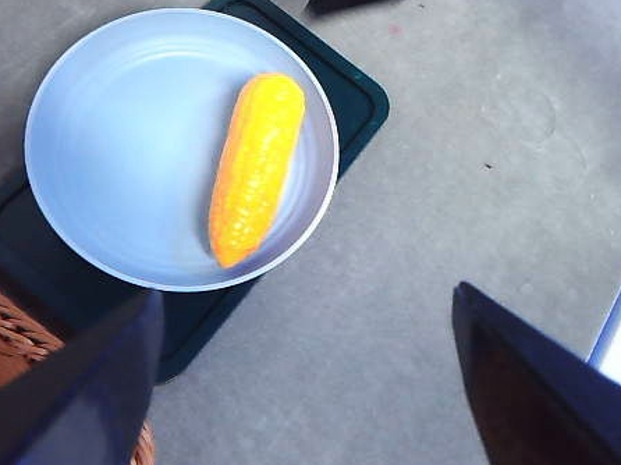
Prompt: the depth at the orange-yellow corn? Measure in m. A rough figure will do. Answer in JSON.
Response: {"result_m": 0.41}

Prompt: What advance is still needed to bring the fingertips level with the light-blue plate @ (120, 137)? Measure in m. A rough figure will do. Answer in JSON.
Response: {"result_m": 0.31}

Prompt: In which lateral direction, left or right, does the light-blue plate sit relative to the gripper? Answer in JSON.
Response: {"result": "left"}

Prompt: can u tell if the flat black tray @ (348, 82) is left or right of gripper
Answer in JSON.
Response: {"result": "right"}

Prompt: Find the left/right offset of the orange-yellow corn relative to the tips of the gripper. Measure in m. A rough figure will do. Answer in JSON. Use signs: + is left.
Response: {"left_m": 0.04}

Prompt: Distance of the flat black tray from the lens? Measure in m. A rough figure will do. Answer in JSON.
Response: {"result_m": 0.50}

